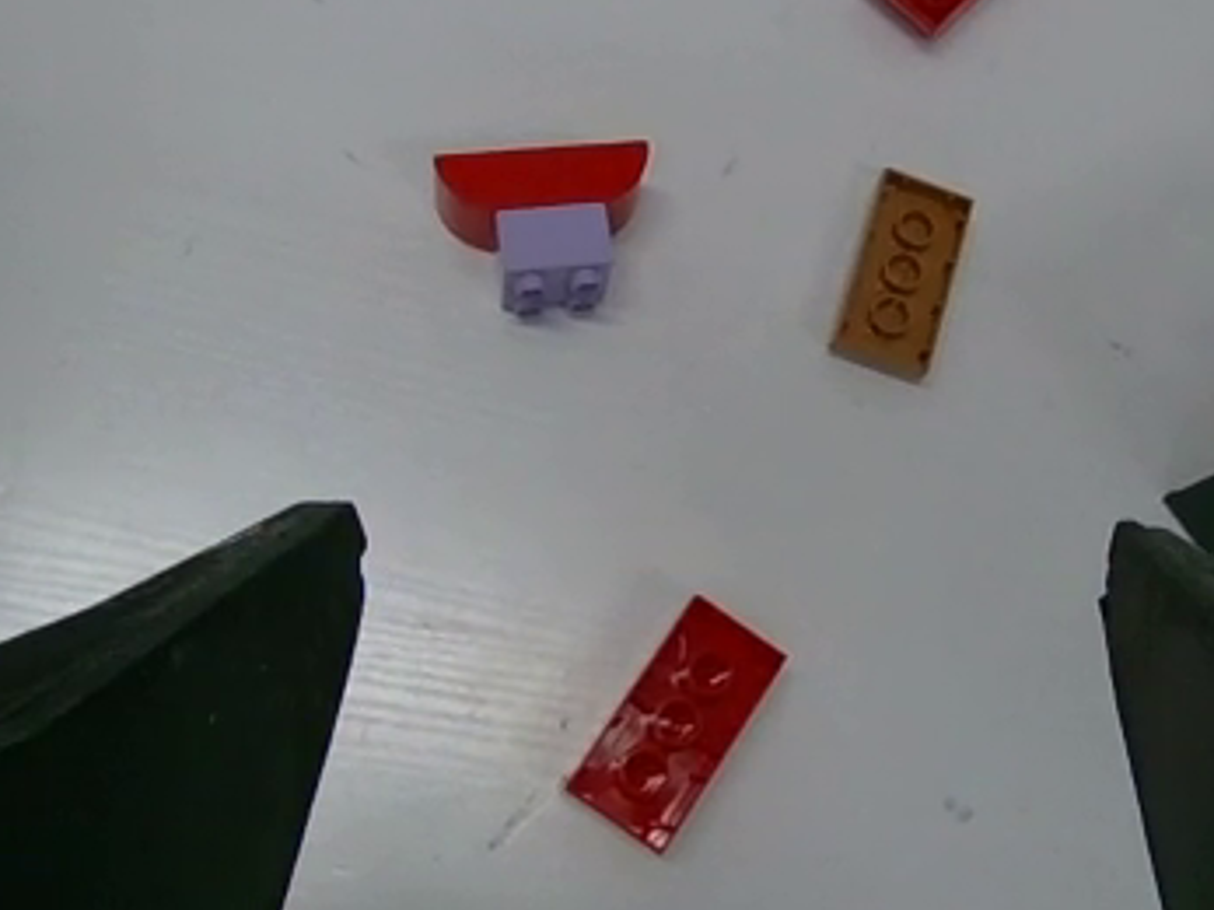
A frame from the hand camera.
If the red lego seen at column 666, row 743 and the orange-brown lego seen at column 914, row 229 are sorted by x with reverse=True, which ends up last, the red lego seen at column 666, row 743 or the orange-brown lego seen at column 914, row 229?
the red lego
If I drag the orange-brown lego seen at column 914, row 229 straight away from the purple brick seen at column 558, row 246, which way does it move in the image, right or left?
right
